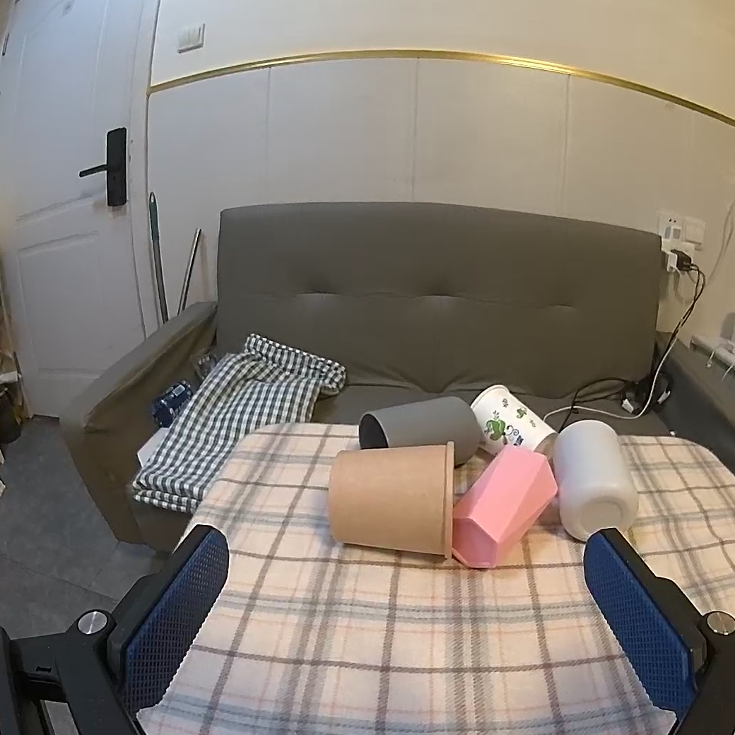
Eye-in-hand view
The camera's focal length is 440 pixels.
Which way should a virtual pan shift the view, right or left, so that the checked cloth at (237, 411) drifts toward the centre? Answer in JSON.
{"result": "left"}
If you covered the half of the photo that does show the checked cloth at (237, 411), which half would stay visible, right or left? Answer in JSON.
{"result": "right"}
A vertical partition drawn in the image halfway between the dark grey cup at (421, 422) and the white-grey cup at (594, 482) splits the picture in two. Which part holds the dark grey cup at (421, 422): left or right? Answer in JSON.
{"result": "left"}
